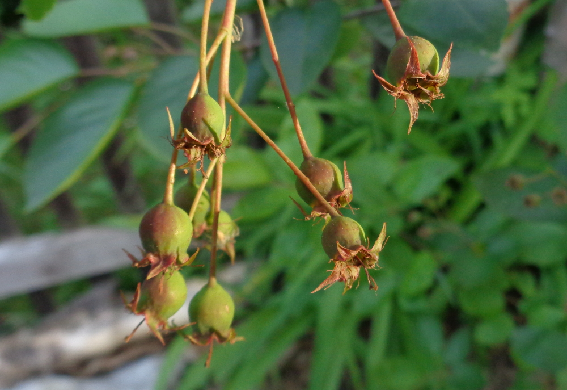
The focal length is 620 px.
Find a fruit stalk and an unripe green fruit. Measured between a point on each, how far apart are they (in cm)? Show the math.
Fruit stalk: pixel (283, 157), depth ≈ 9.2 cm
Unripe green fruit: pixel (212, 309), depth ≈ 9.9 cm
Gap in the image plane ≈ 2.7 cm
Depth gap = 9.9 - 9.2 = 0.7 cm
Straight-line distance = √(gap in the image plane² + depth gap²) = √(2.7² + 0.7²) = 2.8 cm
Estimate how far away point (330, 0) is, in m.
0.148
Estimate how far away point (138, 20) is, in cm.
17.1
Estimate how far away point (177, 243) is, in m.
0.090
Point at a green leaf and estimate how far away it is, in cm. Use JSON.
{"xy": [73, 139], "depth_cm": 15.9}
